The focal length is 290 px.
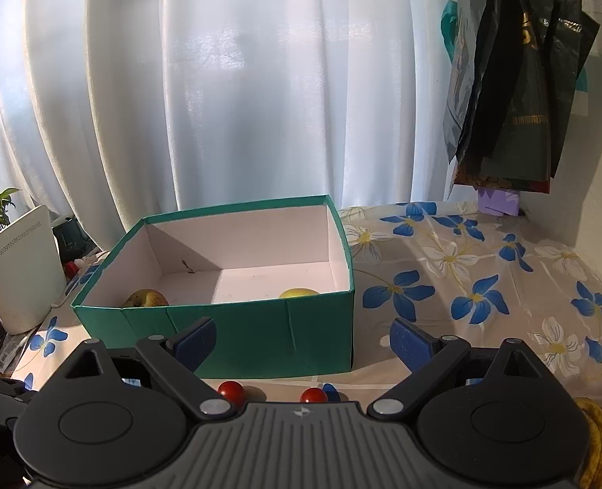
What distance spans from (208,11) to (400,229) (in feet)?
1.725

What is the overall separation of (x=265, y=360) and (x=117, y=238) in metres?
0.516

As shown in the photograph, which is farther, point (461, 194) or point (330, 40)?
point (461, 194)

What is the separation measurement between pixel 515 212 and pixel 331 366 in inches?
14.38

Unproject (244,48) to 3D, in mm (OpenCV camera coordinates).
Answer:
(-100, -347, 430)

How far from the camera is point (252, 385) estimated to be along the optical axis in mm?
271

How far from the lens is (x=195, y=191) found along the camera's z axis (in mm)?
548

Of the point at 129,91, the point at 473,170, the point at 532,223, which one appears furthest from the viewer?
the point at 532,223

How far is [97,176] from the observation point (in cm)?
50.3

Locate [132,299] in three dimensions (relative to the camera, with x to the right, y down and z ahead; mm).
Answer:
(-205, 66, 312)

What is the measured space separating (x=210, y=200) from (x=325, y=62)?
1.149ft

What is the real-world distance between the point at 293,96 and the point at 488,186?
0.374 metres

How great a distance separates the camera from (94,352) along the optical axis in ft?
0.224

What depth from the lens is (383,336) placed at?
31.0 cm

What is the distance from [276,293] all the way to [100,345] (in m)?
0.323

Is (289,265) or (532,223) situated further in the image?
(532,223)

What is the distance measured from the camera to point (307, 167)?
1.873 ft

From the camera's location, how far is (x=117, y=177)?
18.88 inches

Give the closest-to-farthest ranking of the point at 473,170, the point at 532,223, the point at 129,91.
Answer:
the point at 473,170 < the point at 129,91 < the point at 532,223

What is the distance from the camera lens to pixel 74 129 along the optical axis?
1.410ft

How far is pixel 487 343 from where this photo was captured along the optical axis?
274 mm

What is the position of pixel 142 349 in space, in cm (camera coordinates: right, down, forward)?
(-4.8, 3.1, 7.6)
